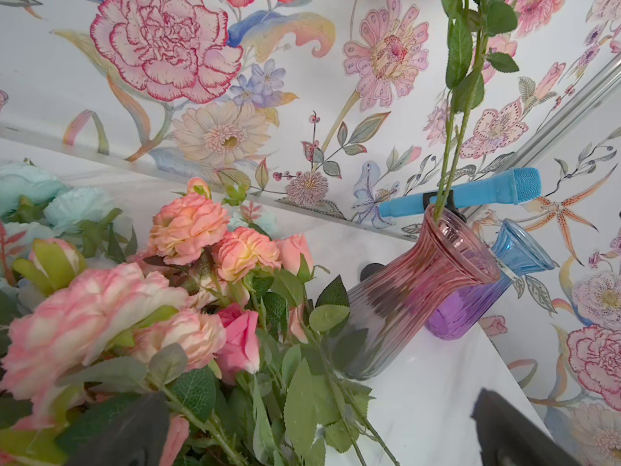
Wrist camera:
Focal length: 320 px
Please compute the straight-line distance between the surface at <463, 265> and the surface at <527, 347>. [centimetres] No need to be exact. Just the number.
58
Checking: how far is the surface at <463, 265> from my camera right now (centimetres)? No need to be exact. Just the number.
29
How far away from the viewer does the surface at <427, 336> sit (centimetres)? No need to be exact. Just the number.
57
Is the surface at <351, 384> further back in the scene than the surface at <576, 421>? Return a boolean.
false
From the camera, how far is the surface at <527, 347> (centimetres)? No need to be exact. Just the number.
70
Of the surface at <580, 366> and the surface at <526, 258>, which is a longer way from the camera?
surface at <580, 366>
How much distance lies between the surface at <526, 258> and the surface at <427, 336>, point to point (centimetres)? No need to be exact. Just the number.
21
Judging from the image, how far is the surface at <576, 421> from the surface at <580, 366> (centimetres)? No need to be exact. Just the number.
10
